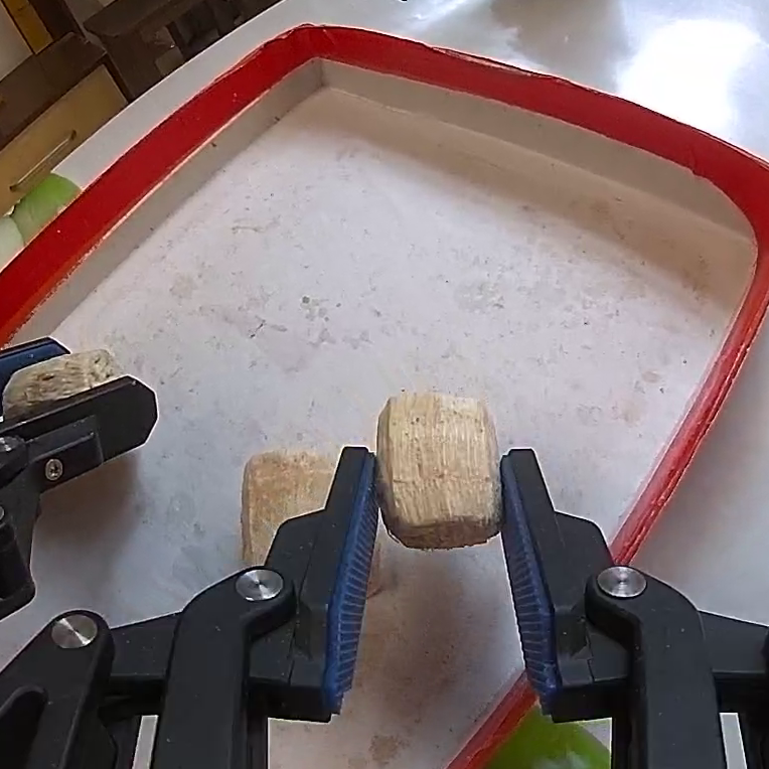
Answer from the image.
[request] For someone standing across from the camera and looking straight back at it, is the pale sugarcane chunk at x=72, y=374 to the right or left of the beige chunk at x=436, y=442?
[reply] right
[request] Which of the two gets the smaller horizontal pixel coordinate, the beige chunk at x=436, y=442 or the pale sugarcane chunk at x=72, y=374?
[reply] the pale sugarcane chunk
